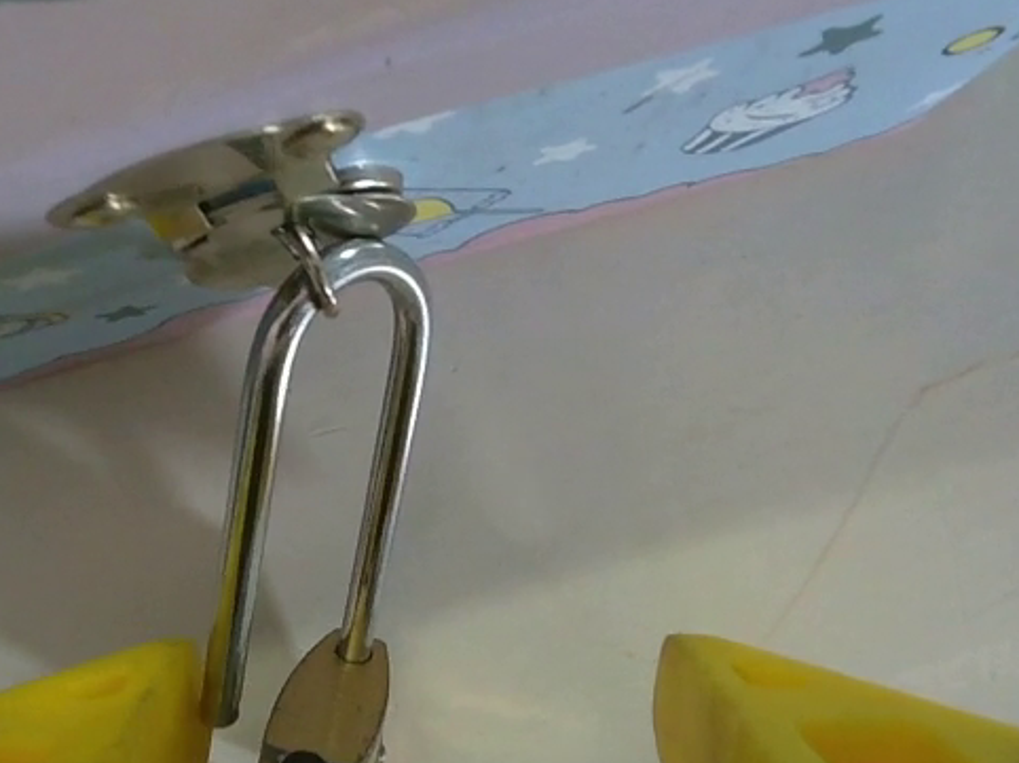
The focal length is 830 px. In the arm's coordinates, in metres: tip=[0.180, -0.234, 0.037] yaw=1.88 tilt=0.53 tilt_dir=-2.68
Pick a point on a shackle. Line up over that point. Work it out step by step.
Shackle: at (358, 261)
Going straight down, the gripper lands at: (447, 628)
Error right in the picture ≈ -0.004 m
Error up in the picture ≈ 0.043 m
Picture right, in the arm's axes = (cos(yaw), sin(yaw)) = (cos(1.88), sin(1.88)) = (-0.304, 0.953)
Picture up, in the arm's axes = (-sin(yaw), cos(yaw)) = (-0.953, -0.304)
Move = error right × picture right + error up × picture up = -0.004 × (-0.304, 0.953) + 0.043 × (-0.953, -0.304) = (-0.040, -0.017) m
New position = tip + move = (0.180, -0.234) + (-0.040, -0.017) = (0.140, -0.251) m
Length of the move = √((-0.040)² + (-0.017)²) = 0.043 m
Lined up before the move (within 0.02 m)? 0.043 ≥ 0.02, so no
